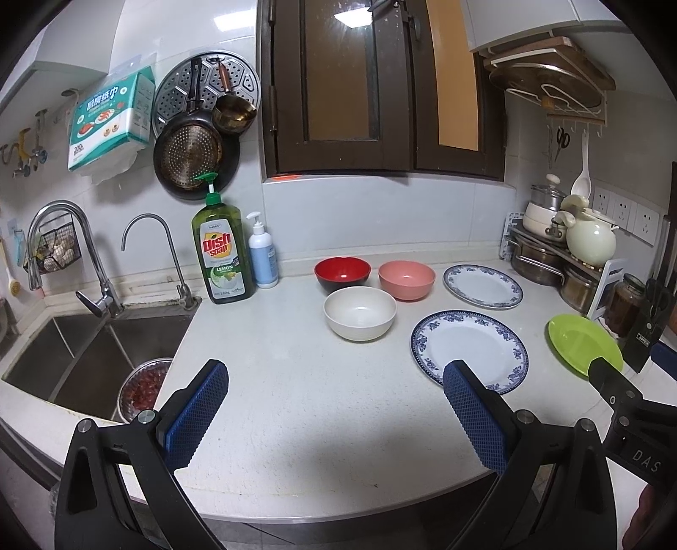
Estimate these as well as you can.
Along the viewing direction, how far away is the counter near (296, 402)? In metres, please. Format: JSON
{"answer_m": 0.320}
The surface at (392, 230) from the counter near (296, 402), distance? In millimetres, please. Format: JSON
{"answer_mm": 482}
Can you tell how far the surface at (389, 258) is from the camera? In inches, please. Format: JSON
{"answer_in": 26.2}
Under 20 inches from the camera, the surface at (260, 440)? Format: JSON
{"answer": true}
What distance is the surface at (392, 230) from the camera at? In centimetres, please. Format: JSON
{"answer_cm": 64.3}
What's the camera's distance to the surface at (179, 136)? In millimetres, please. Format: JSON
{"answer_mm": 413}
